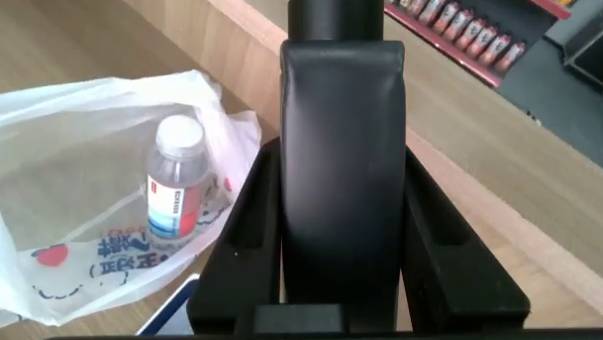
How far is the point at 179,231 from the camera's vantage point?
369 millimetres

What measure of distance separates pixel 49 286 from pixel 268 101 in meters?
0.402

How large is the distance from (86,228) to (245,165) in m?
0.207

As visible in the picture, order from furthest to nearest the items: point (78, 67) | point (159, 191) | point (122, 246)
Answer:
point (78, 67)
point (122, 246)
point (159, 191)

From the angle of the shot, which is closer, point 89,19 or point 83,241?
point 83,241

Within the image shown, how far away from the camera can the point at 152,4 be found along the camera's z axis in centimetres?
62.4

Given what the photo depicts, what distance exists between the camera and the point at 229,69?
59.9cm

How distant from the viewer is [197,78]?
37.0cm

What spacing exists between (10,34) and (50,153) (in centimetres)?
24.3

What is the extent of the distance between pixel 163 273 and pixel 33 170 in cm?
24.2

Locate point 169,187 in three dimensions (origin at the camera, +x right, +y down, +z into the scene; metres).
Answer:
(-0.123, 0.017, 0.302)

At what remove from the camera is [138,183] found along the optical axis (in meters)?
0.450

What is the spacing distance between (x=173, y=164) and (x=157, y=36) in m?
0.447

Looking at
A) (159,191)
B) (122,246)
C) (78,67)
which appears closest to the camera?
(159,191)

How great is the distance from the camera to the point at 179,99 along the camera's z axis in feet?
1.229

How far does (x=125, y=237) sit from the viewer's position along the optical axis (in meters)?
0.401

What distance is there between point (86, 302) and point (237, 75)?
429 mm

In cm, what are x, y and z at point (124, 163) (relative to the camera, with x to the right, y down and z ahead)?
(-25.0, -1.0, 45.6)

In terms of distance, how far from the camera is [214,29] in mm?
569

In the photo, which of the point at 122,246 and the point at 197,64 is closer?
the point at 122,246

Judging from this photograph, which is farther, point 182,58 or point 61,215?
point 182,58

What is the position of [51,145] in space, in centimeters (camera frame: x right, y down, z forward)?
(-32.5, -3.2, 41.9)

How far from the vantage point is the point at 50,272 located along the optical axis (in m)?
0.345
